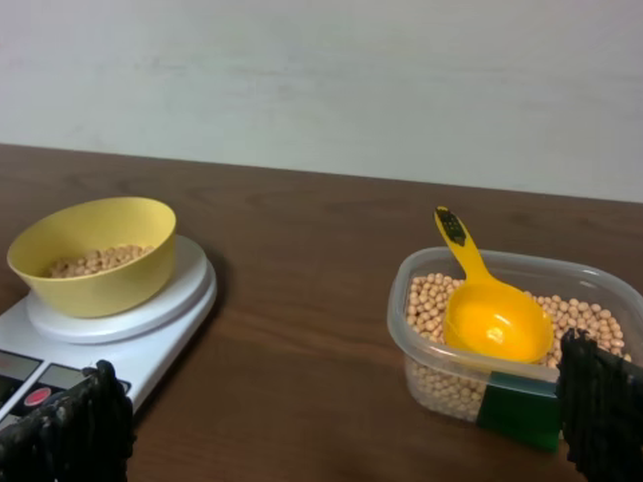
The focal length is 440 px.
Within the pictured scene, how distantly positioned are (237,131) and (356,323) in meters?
0.392

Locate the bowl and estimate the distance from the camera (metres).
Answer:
(90, 255), 0.370 metres

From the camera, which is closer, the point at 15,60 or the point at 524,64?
the point at 524,64

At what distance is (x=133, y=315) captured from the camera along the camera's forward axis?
0.322 metres

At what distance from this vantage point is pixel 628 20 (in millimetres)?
450

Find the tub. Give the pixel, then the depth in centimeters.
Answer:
[440,382], 25.9 centimeters

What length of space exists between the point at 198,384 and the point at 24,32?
649 mm

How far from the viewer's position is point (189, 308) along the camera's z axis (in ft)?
1.132

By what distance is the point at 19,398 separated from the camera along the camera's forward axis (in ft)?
0.928

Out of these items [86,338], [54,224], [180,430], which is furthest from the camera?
[54,224]

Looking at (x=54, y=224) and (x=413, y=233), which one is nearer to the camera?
(x=54, y=224)

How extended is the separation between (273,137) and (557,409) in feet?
1.666

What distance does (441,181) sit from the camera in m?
0.601

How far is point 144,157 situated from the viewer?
27.84 inches

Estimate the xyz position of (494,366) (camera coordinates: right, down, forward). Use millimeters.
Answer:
(93, 67, 232)

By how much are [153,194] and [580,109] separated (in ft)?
1.796

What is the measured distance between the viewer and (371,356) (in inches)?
13.21

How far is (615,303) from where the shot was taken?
28.6cm

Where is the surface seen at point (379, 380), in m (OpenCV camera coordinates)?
(0.042, 0.102, 0.315)
